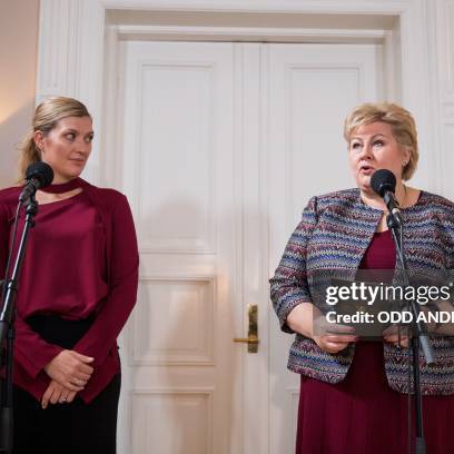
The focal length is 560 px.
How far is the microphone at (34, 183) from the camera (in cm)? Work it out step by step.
Edges: (20, 199), (53, 176)
True size across the line of sight ≈ 11.2 cm
Apparent size = √((53 − 20)² + (199 − 176)²) = 40 px
Depth = focal length × true size / apparent size = 560 × 11.2 / 40 = 156.8 cm
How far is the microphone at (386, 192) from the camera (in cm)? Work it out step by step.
Edges: (373, 172), (397, 223)
True size across the line of sight ≈ 14.5 cm
Apparent size = √((397 − 373)² + (223 − 172)²) = 56 px
Depth = focal length × true size / apparent size = 560 × 14.5 / 56 = 145.0 cm
